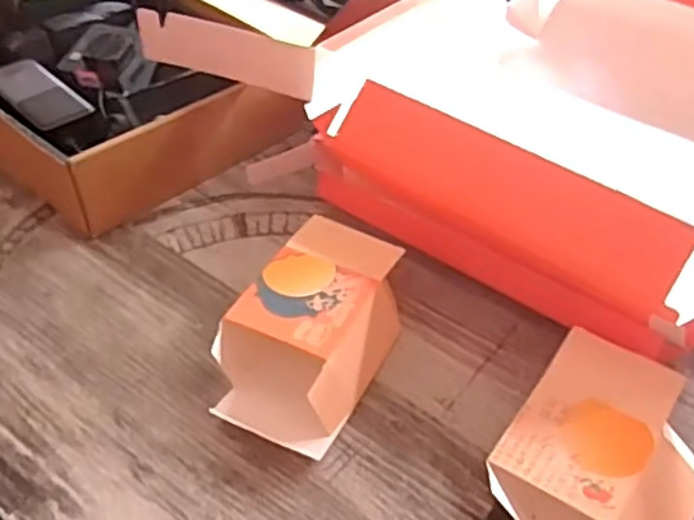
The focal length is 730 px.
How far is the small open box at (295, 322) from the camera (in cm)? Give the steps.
Edges: (365, 233), (246, 431)
True size ≈ 17.4 cm
Size in the image = √((365 - 246)² + (431 - 233)²) = 231 px
Distance from the camera = focal length × true size / size in the image = 730 × 17.4 / 231 = 55.0 cm
